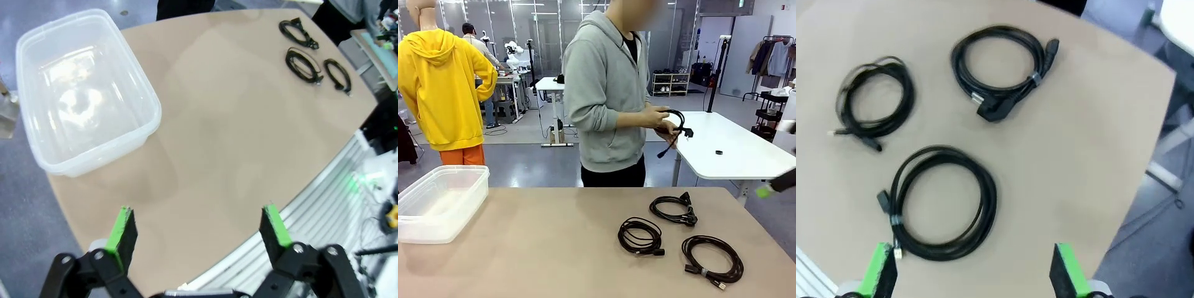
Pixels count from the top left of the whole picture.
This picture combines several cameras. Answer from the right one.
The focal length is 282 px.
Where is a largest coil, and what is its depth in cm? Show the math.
Position in the image: (988, 200)
Edge pixels: (905, 250), (975, 160)
Span in the image = √((975 - 905)² + (250 - 160)²) = 114 px
Real span ≈ 15.6 cm
Depth = focal length · real span / span in the image = 282 · 15.6 / 114 = 38.6 cm
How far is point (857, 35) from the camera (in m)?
0.491
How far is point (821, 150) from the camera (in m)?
0.449
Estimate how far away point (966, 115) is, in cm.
41.0
